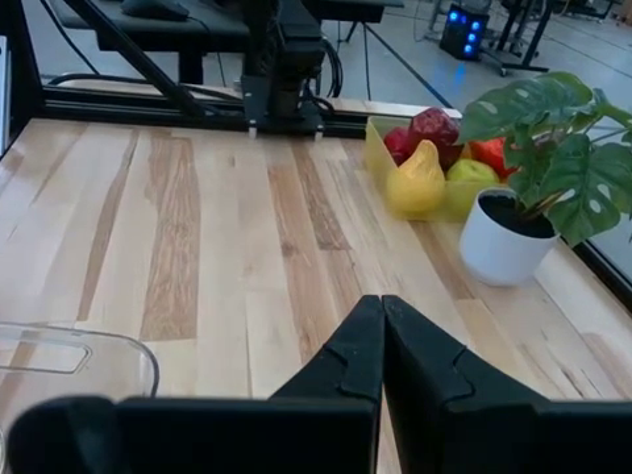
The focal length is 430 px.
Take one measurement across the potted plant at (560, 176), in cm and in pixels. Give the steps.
True span ≈ 15.9 cm
Endpoints: (522, 80), (585, 239)
Span in the image = sqrt((585 - 522)^2 + (239 - 80)^2) = 171 px
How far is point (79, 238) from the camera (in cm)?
43.6
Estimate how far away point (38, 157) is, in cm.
53.2
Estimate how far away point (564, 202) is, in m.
0.365
